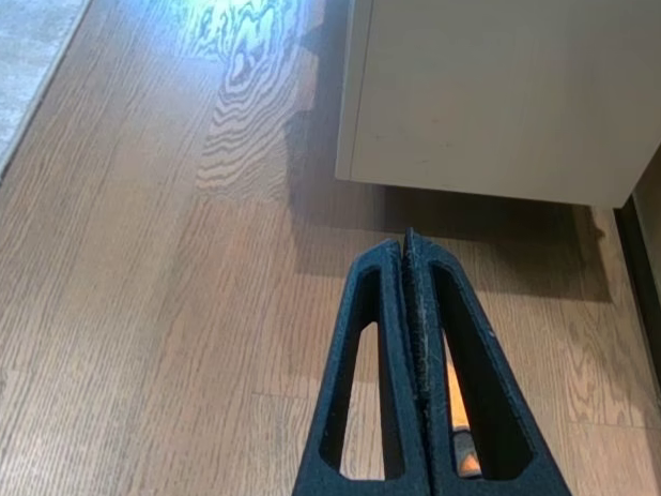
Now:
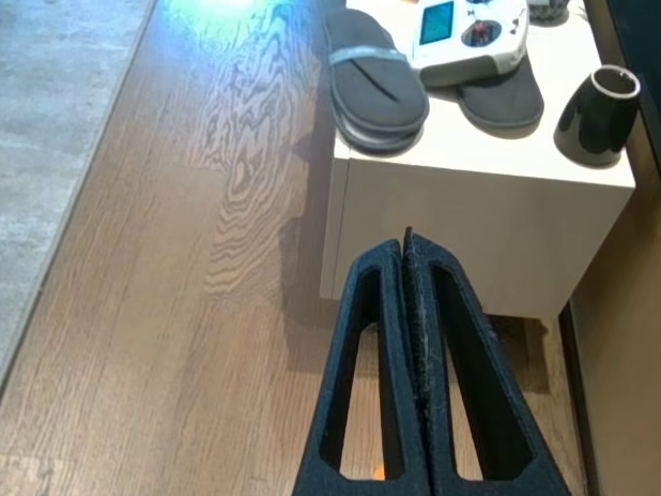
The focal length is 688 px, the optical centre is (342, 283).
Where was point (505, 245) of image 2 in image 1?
[569, 96]
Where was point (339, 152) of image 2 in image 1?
out of view
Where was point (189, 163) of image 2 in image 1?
[180, 53]
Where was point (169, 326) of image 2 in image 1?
[153, 222]
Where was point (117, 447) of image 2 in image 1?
[85, 356]
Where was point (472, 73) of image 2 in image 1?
out of view
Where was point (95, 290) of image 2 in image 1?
[65, 183]
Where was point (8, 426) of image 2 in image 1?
out of view
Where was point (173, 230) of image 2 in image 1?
[160, 121]
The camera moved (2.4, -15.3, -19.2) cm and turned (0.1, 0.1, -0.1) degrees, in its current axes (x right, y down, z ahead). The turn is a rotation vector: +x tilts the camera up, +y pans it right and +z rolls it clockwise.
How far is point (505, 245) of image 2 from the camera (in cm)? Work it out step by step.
Same point in image 1: (569, 96)
Lens distortion: small
With the camera's turn undone = (569, 96) rotated by (-0.1, -0.1, 0.1) degrees = (568, 98)
Shift in y = 98 - 245 = -147 px
Pixels from centre = 98 - 283 = -185 px
Depth = (focal length × move down - pixels from centre × move ahead) / shift = (688 × (-15.3) - (-185) × (-19.2)) / (-147) = (-10526.4 - 3552) / (-147) = -14078.4 / (-147) = 95.8 cm
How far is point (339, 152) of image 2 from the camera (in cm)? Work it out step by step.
Same point in image 1: out of view, so can't triangulate
Depth by eye ≈ 84.3 cm
